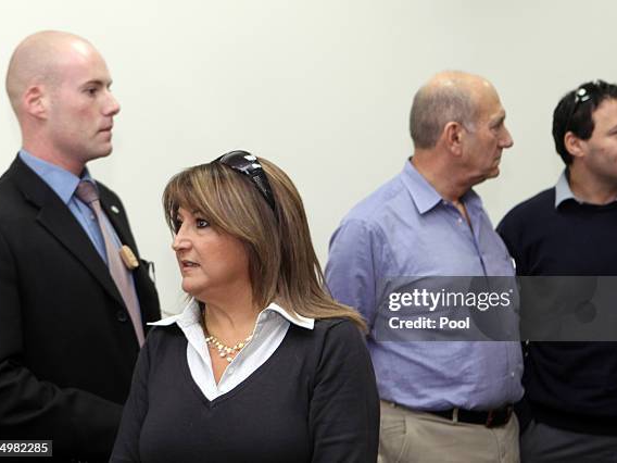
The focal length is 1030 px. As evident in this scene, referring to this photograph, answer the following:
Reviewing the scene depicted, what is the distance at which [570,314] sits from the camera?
3433 millimetres

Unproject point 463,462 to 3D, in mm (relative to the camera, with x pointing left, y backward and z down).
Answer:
(-461, -3067, 688)

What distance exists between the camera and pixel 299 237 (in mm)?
2139

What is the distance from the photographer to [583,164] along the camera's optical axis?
3571mm

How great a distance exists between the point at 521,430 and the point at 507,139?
0.98 meters

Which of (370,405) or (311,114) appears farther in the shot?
(311,114)

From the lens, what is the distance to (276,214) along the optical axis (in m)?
2.12

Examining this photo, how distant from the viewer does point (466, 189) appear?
10.9ft

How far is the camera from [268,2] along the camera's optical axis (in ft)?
12.1

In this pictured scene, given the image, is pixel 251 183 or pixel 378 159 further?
pixel 378 159

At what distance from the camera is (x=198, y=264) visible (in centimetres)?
211

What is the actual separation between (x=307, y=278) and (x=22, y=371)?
0.79m

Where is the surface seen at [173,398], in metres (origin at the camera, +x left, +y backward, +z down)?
(0.27, -2.05, 0.33)

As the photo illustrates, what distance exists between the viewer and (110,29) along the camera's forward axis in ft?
11.1

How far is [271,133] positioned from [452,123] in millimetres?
739

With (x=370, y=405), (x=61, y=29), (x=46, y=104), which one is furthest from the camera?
(x=61, y=29)

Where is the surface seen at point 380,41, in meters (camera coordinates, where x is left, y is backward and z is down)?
(-0.28, -3.94, -0.72)

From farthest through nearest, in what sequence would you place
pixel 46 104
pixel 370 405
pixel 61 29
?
pixel 61 29 > pixel 46 104 > pixel 370 405

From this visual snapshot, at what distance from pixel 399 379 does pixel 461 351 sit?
0.20 meters

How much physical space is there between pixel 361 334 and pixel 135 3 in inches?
70.0

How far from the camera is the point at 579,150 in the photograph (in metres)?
3.60

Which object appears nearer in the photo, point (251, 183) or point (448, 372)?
point (251, 183)

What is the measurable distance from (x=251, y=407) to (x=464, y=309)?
1.27 meters
